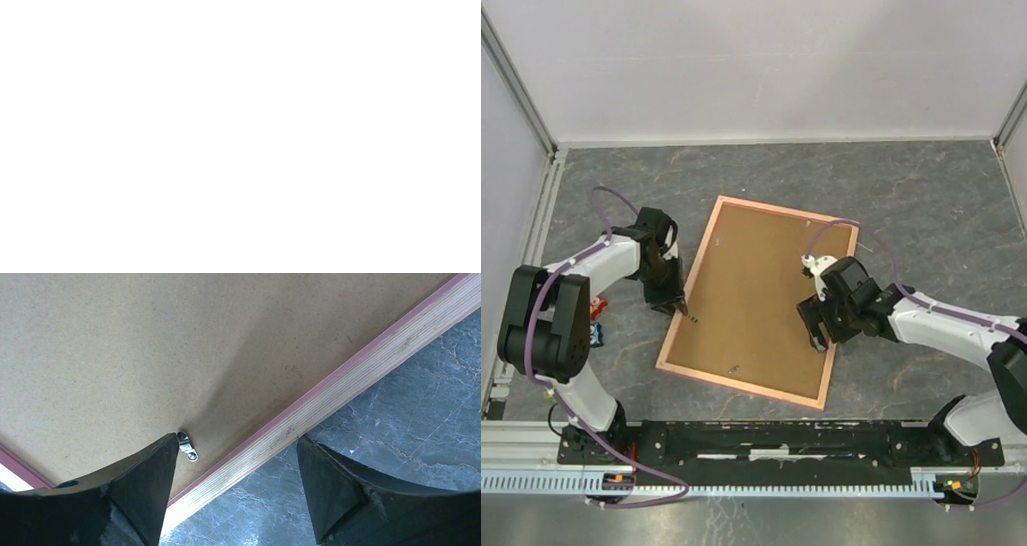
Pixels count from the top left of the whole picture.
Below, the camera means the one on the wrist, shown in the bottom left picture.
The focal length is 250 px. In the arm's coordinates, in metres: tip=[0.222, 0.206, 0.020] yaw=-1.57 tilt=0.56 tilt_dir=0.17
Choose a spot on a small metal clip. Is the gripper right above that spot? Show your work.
Small metal clip: pixel (187, 446)
Spot straight below the gripper: (237, 433)
Offset right in the picture ≈ -0.033 m
Offset up in the picture ≈ -0.010 m
Picture right, in the arm's axes = (cos(yaw), sin(yaw)) = (cos(-1.57), sin(-1.57)) = (0.001, -1.000)
Picture up, in the arm's axes = (-sin(yaw), cos(yaw)) = (1.000, 0.001)
Move = offset right × picture right + offset up × picture up = -0.033 × (0.001, -1.000) + (-0.010) × (1.000, 0.001) = (-0.010, 0.033) m
Goal = tip + move = (0.222, 0.206) + (-0.010, 0.033) = (0.212, 0.239) m
Distance to move = √((-0.010)² + 0.033²) = 0.034 m
Lined up (within 0.02 m)? 0.034 ≥ 0.02, so no
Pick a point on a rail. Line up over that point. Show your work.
Rail: pixel (351, 381)
Spot straight below the gripper: (237, 433)
Offset right in the picture ≈ 0.061 m
Offset up in the picture ≈ 0.037 m
Picture right, in the arm's axes = (cos(yaw), sin(yaw)) = (cos(-1.57), sin(-1.57)) = (0.001, -1.000)
Picture up, in the arm's axes = (-sin(yaw), cos(yaw)) = (1.000, 0.001)
Move = offset right × picture right + offset up × picture up = 0.061 × (0.001, -1.000) + 0.037 × (1.000, 0.001) = (0.037, -0.061) m
Goal = tip + move = (0.222, 0.206) + (0.037, -0.061) = (0.259, 0.145) m
Distance to move = √(0.037² + (-0.061)²) = 0.071 m
Lined up already (within 0.02 m)? 0.071 ≥ 0.02, so no
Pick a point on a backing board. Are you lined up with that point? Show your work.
Backing board: pixel (142, 347)
Spot straight below the gripper: (237, 433)
Offset right in the picture ≈ -0.055 m
Offset up in the picture ≈ 0.053 m
Picture right, in the arm's axes = (cos(yaw), sin(yaw)) = (cos(-1.57), sin(-1.57)) = (0.001, -1.000)
Picture up, in the arm's axes = (-sin(yaw), cos(yaw)) = (1.000, 0.001)
Move = offset right × picture right + offset up × picture up = -0.055 × (0.001, -1.000) + 0.053 × (1.000, 0.001) = (0.053, 0.055) m
Goal = tip + move = (0.222, 0.206) + (0.053, 0.055) = (0.275, 0.261) m
Distance to move = √(0.053² + 0.055²) = 0.076 m
Lined up (within 0.02 m)? 0.076 ≥ 0.02, so no
